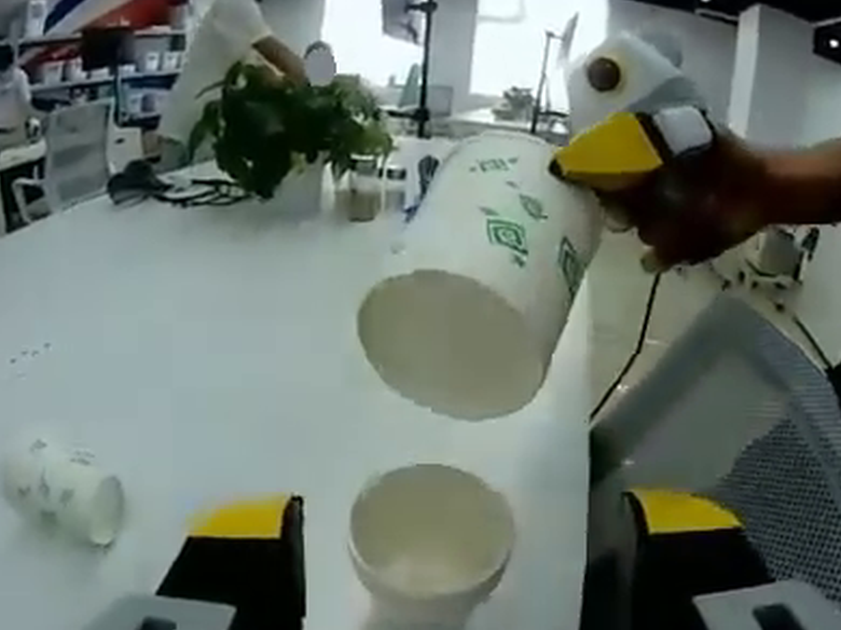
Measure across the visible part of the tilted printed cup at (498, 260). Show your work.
Actual span ≈ 8.5 cm
Edge pixels: (416, 402), (549, 175)
Span in the image = √((549 - 416)² + (402 - 175)²) = 263 px
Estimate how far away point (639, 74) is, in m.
0.24
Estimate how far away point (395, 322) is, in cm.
12.5
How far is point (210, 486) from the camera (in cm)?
28.6
